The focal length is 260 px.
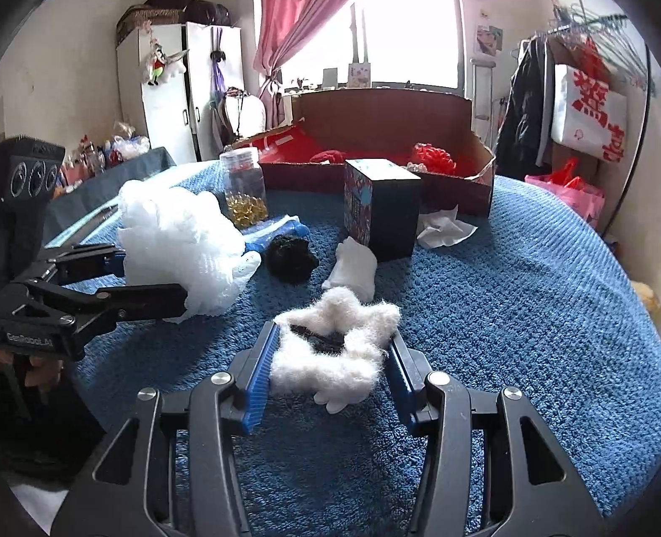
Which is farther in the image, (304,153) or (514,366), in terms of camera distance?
(304,153)

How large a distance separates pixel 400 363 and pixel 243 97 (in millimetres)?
2206

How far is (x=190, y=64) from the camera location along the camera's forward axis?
1197mm

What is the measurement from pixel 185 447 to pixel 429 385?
11.3 centimetres

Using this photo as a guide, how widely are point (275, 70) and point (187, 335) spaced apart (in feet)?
7.951

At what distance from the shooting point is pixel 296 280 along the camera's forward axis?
0.182 metres

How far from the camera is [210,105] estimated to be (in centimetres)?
152.8

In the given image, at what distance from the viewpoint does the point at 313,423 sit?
0.102 metres

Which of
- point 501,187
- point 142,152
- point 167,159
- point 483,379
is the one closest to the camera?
point 483,379

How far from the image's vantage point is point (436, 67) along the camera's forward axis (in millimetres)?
1364

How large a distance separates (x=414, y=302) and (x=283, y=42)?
7.679 feet

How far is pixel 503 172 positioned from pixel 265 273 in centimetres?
115.9

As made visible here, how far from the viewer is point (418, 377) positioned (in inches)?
3.08

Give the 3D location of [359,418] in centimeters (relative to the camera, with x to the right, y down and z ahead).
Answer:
(1.3, 6.8, 10.3)

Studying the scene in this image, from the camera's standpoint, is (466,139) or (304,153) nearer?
(466,139)

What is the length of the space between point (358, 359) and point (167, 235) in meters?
0.109

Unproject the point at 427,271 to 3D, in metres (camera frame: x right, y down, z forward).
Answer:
(0.074, 0.002, 0.188)

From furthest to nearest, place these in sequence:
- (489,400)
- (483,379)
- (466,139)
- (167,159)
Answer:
(167,159), (466,139), (483,379), (489,400)

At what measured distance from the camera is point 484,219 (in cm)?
25.0

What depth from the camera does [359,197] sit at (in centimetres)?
19.1

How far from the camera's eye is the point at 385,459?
8.5 centimetres

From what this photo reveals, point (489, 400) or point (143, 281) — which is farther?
point (143, 281)

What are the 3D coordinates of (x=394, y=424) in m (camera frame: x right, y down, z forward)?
(0.029, 0.070, 0.099)
